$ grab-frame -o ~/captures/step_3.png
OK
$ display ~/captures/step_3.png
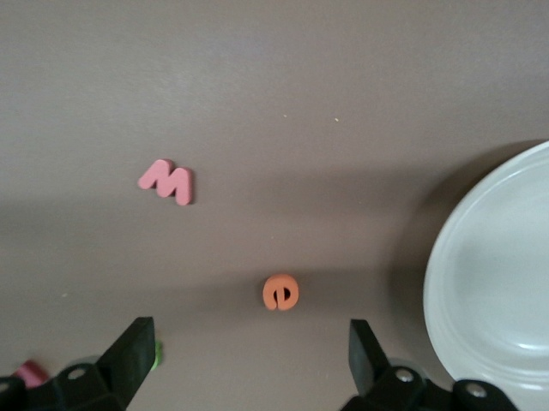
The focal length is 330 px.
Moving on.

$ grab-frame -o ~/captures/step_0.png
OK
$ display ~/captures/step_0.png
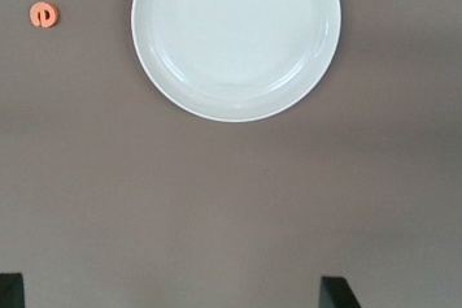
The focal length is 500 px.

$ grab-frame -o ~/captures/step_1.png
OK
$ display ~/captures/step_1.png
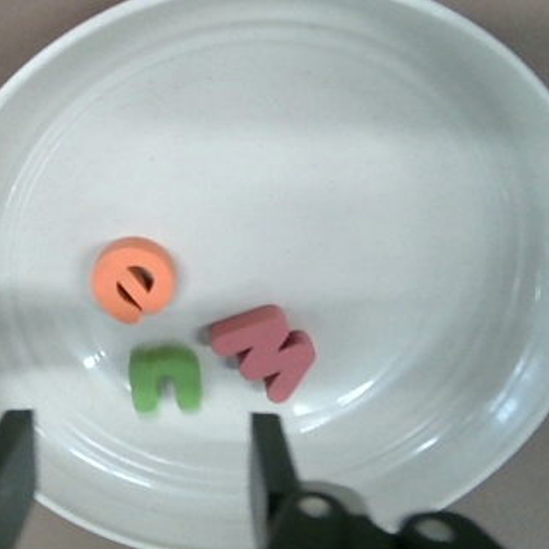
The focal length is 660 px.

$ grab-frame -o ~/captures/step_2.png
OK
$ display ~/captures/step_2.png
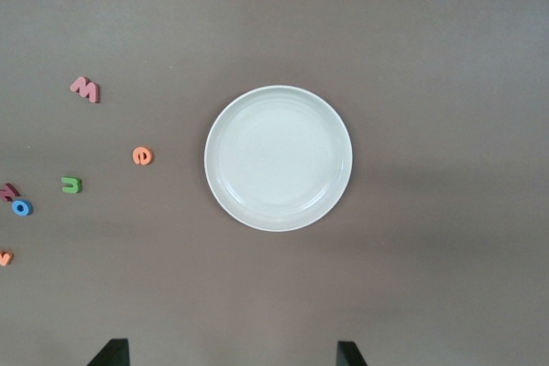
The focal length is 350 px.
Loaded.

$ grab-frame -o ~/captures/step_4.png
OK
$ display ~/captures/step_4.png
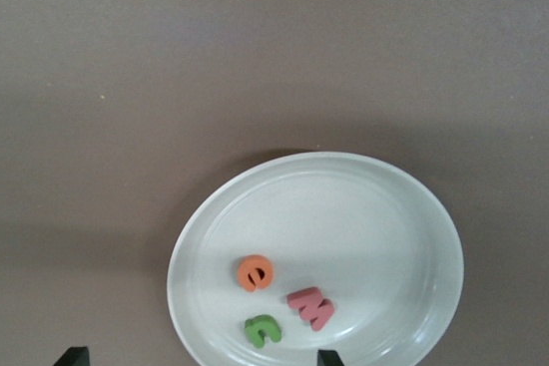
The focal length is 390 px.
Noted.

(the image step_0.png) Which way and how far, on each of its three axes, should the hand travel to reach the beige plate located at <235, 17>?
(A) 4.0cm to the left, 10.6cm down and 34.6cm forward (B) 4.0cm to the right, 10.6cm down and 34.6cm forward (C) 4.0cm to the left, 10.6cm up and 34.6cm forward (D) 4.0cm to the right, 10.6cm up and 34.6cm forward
D
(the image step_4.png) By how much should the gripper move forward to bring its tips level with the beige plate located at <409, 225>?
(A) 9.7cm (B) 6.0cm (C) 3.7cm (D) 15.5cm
A
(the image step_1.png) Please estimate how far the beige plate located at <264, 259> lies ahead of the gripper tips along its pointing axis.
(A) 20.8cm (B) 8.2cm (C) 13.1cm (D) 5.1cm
D
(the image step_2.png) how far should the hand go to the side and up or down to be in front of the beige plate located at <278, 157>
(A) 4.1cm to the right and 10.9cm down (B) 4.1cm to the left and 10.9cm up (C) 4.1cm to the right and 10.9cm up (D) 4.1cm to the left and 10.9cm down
C
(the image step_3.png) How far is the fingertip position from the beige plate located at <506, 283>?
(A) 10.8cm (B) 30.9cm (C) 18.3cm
C
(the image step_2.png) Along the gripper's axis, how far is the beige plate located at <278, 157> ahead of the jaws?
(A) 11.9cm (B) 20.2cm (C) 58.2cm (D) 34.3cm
D
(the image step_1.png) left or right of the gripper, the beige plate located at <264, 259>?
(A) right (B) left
A
